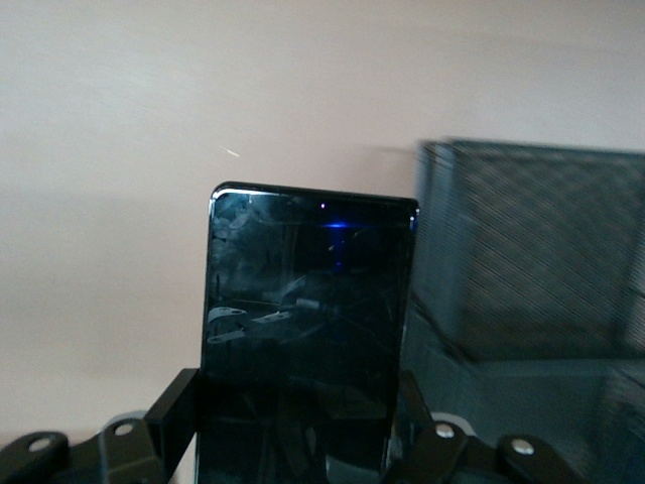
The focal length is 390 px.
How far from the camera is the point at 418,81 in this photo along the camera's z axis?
345mm

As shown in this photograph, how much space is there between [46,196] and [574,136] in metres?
0.487

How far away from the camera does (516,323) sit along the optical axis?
15.93 inches

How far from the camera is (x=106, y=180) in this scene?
0.343 m

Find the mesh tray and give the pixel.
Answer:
(534,273)

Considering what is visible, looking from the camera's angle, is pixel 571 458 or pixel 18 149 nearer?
pixel 571 458

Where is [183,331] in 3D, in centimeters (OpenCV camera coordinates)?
(-13.7, 8.5, 37.9)

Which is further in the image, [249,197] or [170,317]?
[170,317]

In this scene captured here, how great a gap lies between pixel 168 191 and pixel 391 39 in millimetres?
237

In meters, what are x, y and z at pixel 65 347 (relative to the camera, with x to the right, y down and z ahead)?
(-0.251, 0.100, 0.373)

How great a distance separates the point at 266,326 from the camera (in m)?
0.140

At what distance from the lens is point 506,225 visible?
37.9 cm

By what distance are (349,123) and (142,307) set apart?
0.259 metres

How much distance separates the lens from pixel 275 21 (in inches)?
12.82

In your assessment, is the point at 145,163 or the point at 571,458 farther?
the point at 145,163

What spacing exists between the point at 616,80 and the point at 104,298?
52.0 centimetres

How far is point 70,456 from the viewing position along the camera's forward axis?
0.105m

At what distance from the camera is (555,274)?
396mm

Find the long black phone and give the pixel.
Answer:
(307, 301)
